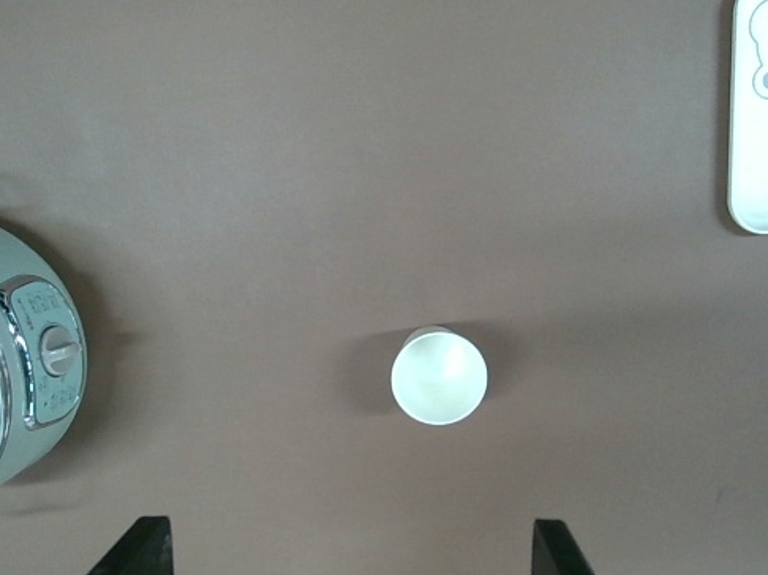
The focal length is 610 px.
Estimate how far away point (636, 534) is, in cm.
61.0
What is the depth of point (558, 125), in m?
0.537
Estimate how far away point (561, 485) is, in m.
0.600
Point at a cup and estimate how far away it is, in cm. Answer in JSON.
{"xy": [440, 370], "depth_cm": 50.3}
